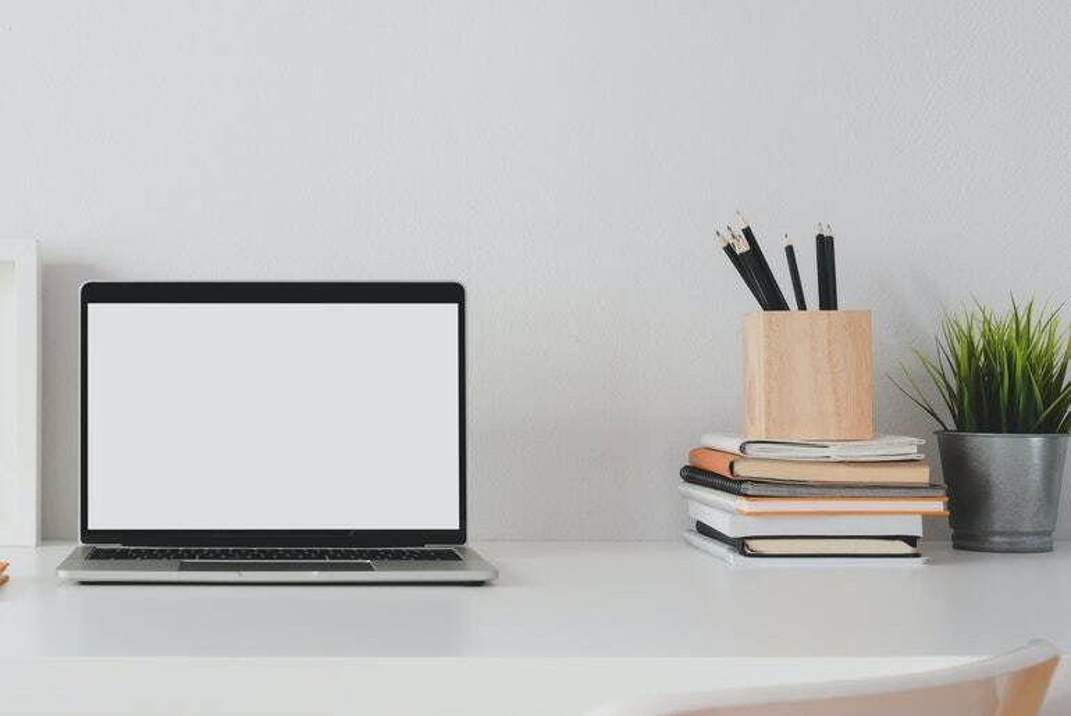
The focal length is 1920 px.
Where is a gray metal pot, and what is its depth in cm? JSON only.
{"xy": [1002, 488], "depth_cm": 152.7}
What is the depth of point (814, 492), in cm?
146.5
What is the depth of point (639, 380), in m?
1.636
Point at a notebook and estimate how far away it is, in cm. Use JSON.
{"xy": [814, 503], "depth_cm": 146.3}
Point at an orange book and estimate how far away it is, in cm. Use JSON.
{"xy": [808, 470], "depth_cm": 147.0}
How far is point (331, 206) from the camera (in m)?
1.614
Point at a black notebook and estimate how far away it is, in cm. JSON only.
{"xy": [800, 487], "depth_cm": 146.9}
